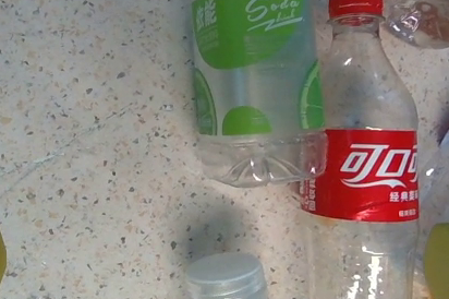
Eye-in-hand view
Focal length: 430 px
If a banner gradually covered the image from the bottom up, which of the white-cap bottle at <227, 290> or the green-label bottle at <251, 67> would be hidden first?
the white-cap bottle
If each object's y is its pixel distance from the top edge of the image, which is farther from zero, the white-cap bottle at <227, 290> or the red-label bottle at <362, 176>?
the white-cap bottle
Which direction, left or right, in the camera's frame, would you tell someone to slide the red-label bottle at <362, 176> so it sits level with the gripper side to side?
left
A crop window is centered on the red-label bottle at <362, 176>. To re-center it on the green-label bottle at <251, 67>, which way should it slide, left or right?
left
